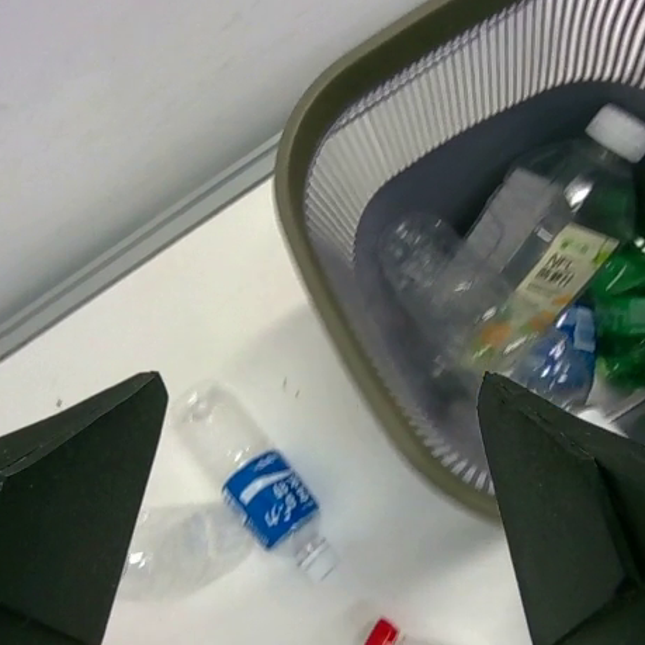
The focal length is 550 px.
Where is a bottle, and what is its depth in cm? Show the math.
Position in the image: (274, 505)
Edge pixels: (230, 505), (285, 461)
Size in the image = √((285 − 230)² + (505 − 461)²) = 70 px
Actual size ≈ 6.1 cm
Distance = focal length × actual size / size in the image = 550 × 6.1 / 70 = 47.9 cm
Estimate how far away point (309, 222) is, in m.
0.278
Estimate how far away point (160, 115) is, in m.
0.578
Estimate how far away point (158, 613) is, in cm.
54.0
